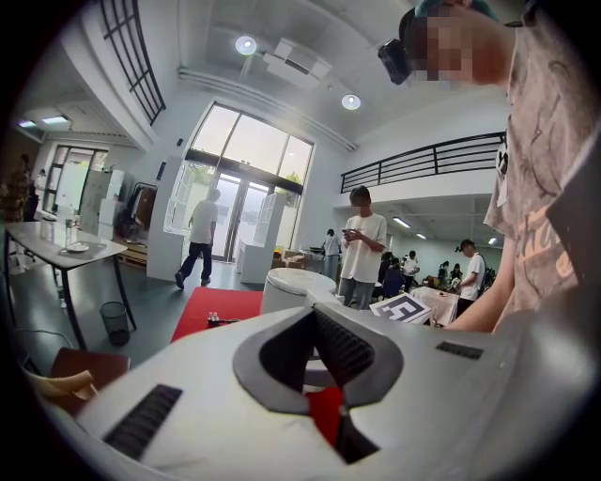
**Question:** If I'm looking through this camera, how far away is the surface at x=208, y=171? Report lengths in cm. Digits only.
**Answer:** 271

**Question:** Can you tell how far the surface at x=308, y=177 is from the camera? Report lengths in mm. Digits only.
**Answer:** 3661

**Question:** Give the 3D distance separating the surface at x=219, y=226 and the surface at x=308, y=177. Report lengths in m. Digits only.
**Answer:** 2.60

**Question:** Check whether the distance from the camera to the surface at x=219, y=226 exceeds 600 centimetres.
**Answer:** no

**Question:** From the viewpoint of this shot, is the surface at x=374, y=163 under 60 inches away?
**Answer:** no

